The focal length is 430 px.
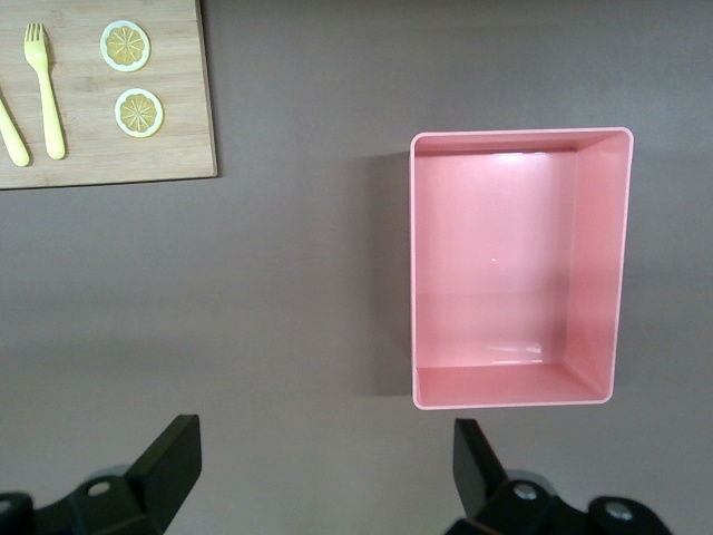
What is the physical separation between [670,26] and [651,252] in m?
0.284

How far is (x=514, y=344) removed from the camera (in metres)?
0.609

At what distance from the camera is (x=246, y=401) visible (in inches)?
24.59

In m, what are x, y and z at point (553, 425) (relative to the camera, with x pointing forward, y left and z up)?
(0.632, -0.286, -0.230)

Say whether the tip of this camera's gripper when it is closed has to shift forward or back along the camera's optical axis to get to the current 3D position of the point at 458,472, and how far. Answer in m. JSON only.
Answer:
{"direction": "back", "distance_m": 0.024}

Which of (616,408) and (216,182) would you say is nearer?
(216,182)

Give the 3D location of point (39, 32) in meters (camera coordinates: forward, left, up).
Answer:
(0.522, 0.390, 0.288)

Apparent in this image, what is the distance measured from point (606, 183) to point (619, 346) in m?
0.248

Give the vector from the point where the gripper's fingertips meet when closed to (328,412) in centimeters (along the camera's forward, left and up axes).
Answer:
(46.5, 3.5, -15.0)

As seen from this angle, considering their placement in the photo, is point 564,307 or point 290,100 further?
point 564,307

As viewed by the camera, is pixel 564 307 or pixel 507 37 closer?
pixel 507 37

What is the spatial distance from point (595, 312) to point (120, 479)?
55.9 cm

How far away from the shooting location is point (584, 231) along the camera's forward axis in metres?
0.558

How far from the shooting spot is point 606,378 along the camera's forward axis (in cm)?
52.1

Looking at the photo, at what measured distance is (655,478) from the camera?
64.8cm

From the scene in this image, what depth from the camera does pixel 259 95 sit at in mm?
547

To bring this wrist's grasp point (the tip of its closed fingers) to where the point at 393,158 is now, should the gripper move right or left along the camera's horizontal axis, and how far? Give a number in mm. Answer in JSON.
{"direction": "right", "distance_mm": 56}

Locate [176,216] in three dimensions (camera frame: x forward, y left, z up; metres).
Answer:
(0.575, 0.245, 0.070)

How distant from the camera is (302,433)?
0.634m

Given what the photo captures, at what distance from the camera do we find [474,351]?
0.611m

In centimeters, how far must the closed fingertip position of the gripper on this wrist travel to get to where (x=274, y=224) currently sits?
44.3

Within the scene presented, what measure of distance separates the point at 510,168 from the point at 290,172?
0.290 m

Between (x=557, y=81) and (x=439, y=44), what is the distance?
0.158m

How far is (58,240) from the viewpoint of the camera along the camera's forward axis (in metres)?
0.580

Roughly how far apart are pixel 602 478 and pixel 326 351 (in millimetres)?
462
